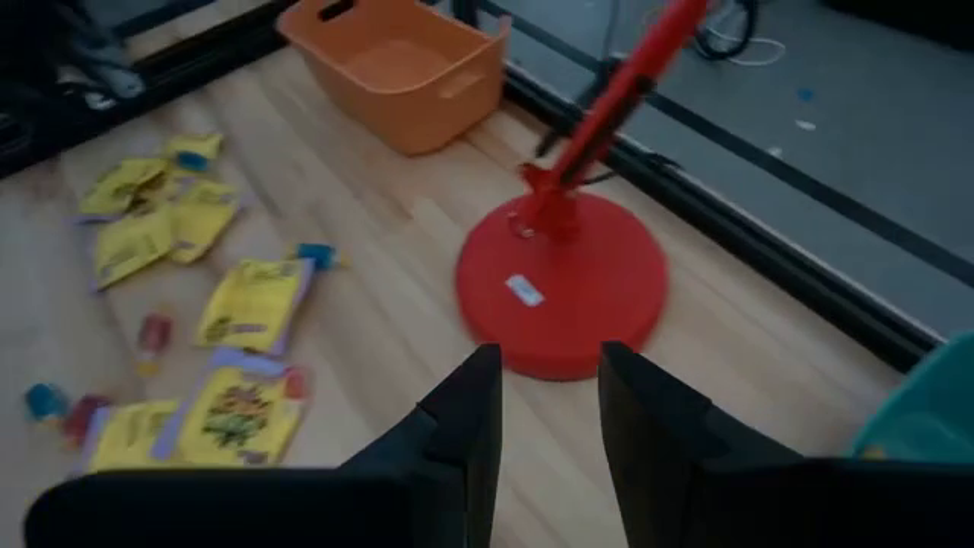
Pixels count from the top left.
Q1. Could you estimate how far the yellow packet at <133, 242> is from the fingertips of the gripper, in centimeters? Number only.
A1. 43.7

